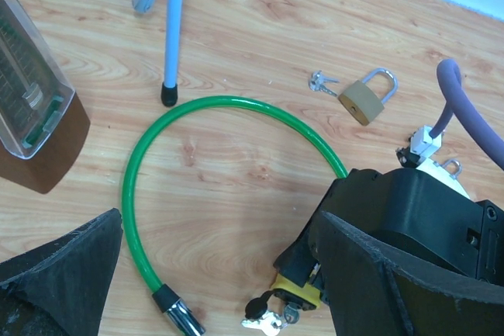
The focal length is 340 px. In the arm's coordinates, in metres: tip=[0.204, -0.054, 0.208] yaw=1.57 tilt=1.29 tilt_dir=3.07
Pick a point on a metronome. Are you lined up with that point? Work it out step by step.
Metronome: pixel (3, 76)
Spot straight below the gripper: (162, 272)
Gap right in the image ≈ -0.128 m
Gap up in the image ≈ 0.103 m
Image right, in the arm's axes = (cos(yaw), sin(yaw)) = (cos(1.57), sin(1.57)) = (0.001, 1.000)
Image up, in the arm's axes = (-sin(yaw), cos(yaw)) = (-1.000, 0.001)
Move = gap right × image right + gap up × image up = -0.128 × (0.001, 1.000) + 0.103 × (-1.000, 0.001) = (-0.103, -0.128) m
Goal = tip + move = (0.204, -0.054) + (-0.103, -0.128) = (0.101, -0.182) m
Distance to move = √((-0.103)² + (-0.128)²) = 0.164 m
Lined up (within 0.02 m)? 0.164 ≥ 0.02, so no
